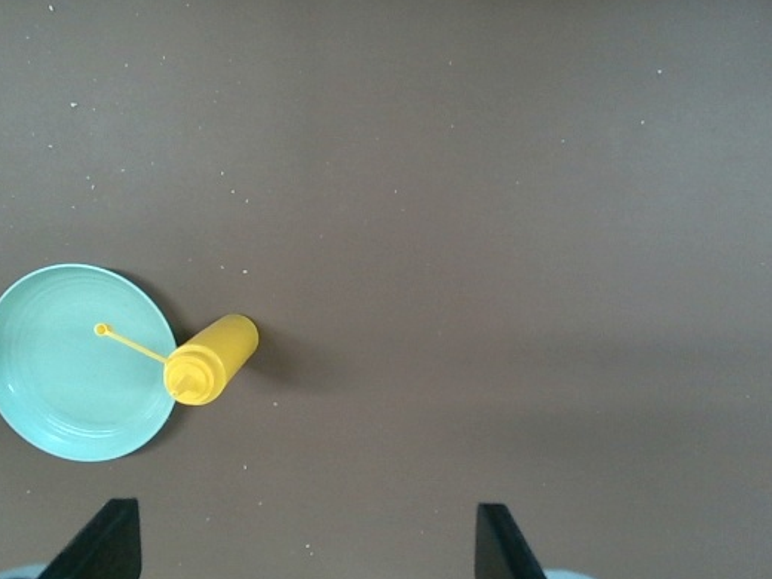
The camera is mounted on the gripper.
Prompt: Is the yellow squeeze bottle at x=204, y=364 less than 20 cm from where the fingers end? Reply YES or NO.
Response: NO

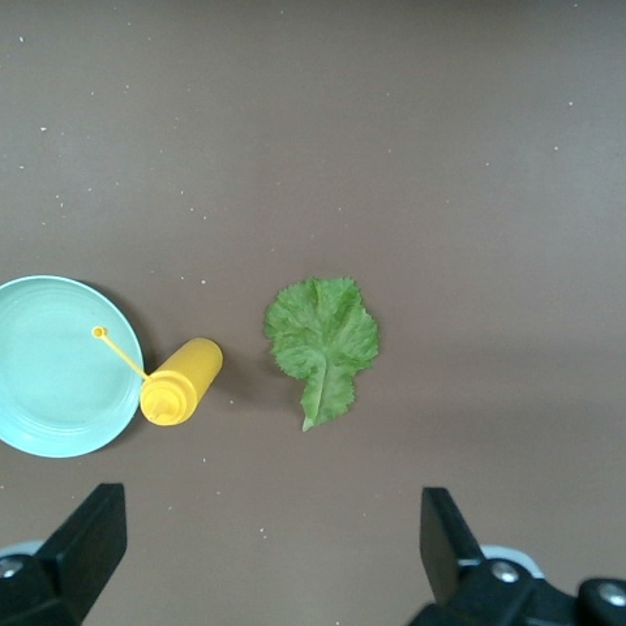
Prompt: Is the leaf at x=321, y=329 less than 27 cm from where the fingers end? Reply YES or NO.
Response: NO

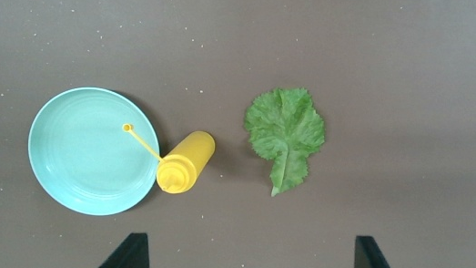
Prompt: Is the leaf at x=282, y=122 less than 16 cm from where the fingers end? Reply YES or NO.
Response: NO

